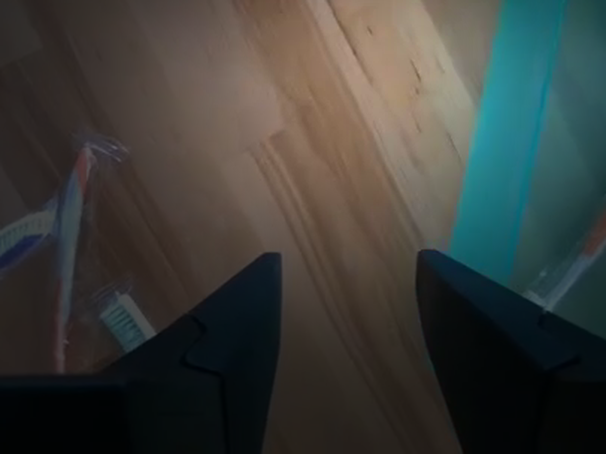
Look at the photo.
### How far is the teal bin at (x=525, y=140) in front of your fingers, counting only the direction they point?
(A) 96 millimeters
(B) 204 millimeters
A

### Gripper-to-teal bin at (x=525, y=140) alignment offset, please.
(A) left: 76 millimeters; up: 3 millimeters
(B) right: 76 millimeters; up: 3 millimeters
B

